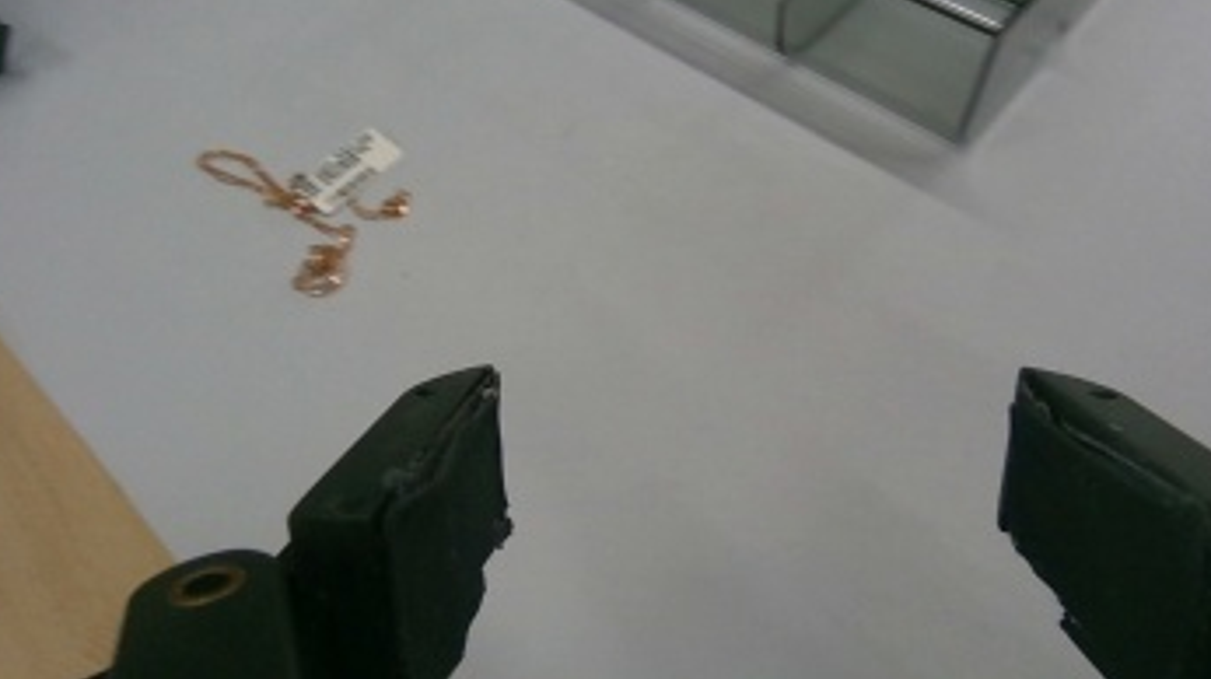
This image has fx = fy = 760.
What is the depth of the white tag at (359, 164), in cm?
22.6
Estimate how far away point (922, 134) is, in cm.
22.8
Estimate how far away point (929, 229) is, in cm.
21.3
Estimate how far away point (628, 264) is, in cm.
21.1
